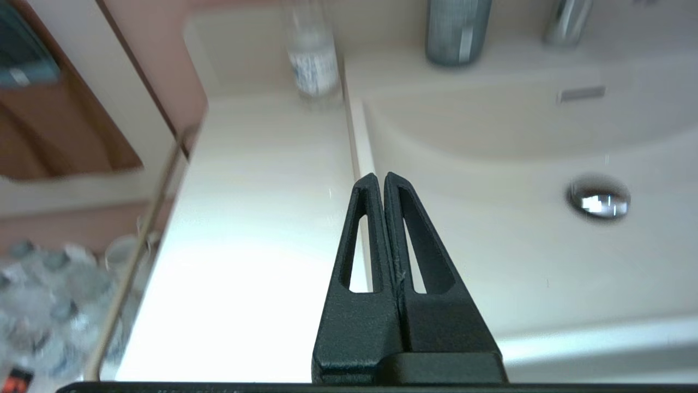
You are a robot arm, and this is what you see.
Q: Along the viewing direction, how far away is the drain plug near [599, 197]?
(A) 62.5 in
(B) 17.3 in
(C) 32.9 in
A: B
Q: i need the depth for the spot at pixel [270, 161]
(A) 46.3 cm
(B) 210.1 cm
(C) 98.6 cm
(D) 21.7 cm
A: A
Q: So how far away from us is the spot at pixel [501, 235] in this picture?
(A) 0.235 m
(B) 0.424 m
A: B
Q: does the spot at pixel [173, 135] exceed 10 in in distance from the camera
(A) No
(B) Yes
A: B
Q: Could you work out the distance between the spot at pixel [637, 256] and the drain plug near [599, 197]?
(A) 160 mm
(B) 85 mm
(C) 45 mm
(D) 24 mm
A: B
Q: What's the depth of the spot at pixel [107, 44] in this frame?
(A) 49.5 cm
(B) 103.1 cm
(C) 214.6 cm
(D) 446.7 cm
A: A
